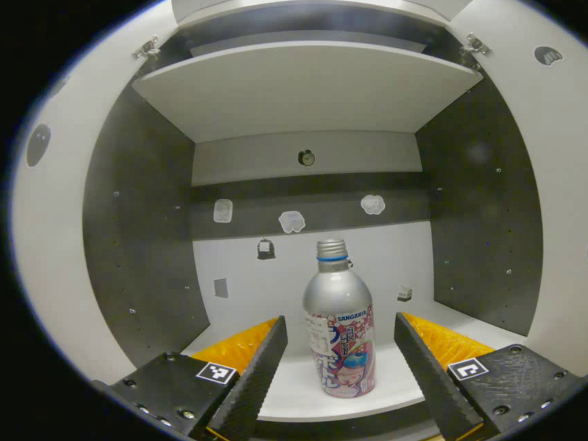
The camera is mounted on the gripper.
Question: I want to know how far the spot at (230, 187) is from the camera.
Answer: about 15.8 in

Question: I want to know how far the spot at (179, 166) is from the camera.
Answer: about 14.1 in

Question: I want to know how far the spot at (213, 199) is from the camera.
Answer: about 15.8 in

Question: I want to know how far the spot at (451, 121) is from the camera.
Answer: about 10.7 in

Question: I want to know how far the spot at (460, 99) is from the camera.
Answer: about 9.0 in

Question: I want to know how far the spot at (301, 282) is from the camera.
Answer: about 15.1 in

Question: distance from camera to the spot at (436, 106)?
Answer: about 11.0 in

